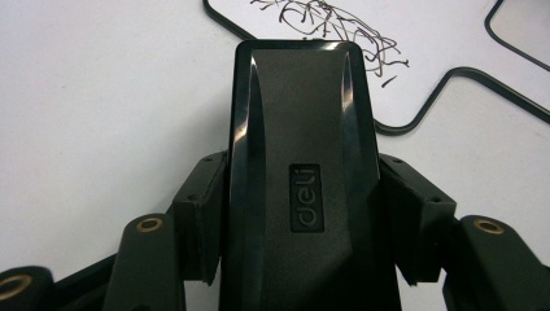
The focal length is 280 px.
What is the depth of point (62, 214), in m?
0.13
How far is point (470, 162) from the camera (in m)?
0.16
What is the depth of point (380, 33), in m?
0.19
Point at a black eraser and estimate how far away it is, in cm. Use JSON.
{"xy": [301, 175], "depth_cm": 8.1}
